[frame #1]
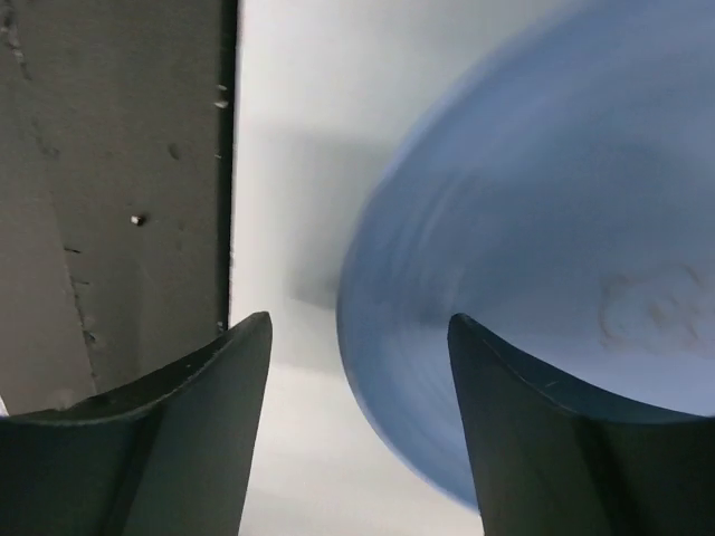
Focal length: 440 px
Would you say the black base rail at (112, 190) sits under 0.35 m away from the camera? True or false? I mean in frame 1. True.
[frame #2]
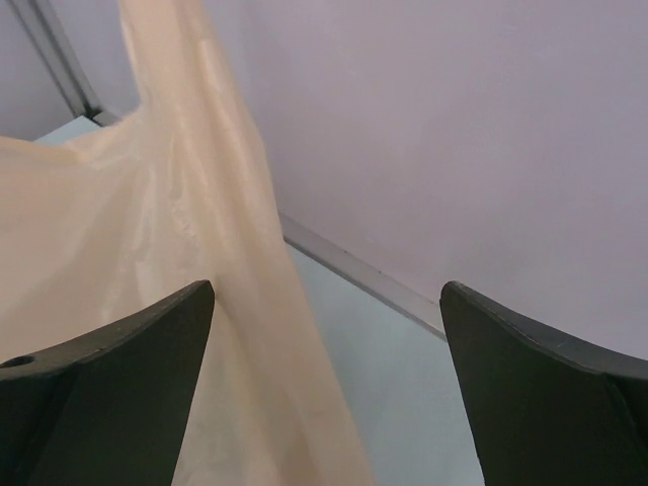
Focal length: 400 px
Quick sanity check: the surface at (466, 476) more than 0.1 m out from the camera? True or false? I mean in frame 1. True.
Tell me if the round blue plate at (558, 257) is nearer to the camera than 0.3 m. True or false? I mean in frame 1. True.
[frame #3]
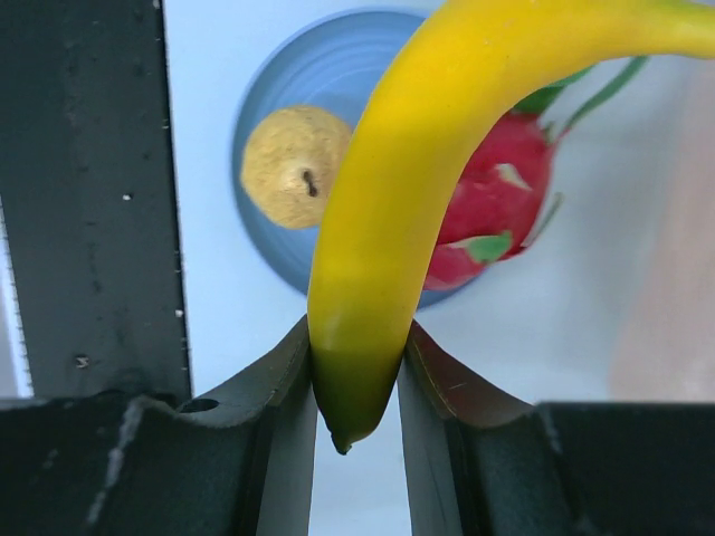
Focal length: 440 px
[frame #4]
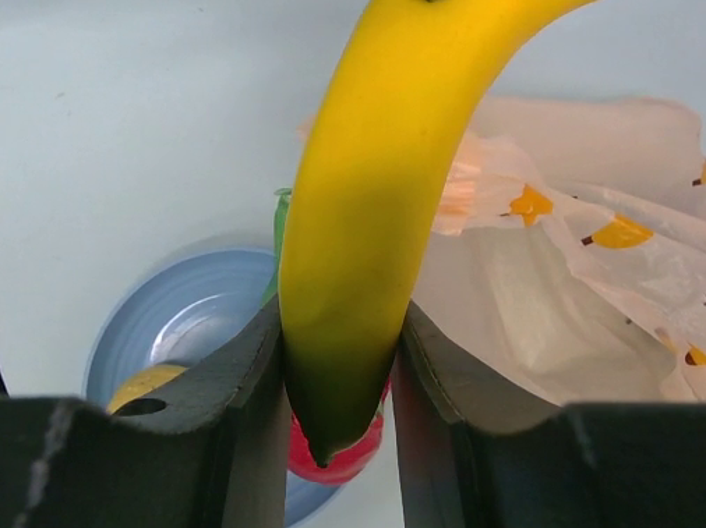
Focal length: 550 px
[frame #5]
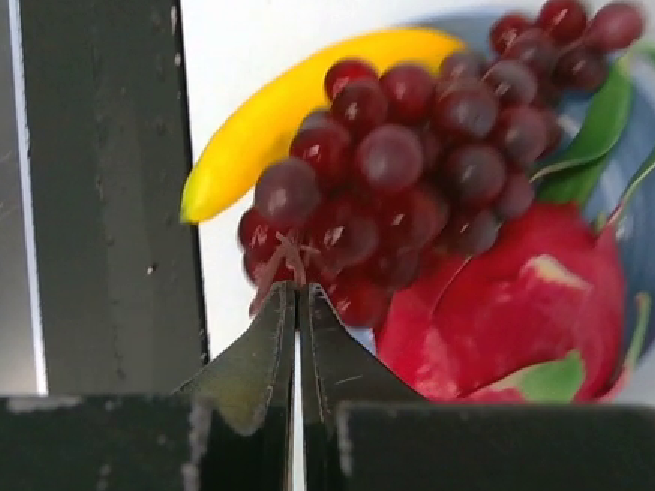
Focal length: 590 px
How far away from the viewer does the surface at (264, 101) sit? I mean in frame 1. 0.132 m.
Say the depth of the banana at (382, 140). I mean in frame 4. 0.098 m.
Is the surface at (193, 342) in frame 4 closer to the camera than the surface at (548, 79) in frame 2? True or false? False.
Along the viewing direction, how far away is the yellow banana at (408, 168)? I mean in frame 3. 0.096 m.
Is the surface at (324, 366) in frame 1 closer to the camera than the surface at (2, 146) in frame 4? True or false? True.
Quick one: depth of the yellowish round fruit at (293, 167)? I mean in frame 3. 0.222 m.
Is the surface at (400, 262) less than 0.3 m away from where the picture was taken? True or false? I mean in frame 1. True.
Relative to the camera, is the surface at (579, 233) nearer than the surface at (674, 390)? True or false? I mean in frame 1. True.
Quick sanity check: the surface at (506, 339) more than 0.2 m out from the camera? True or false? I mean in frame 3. True.
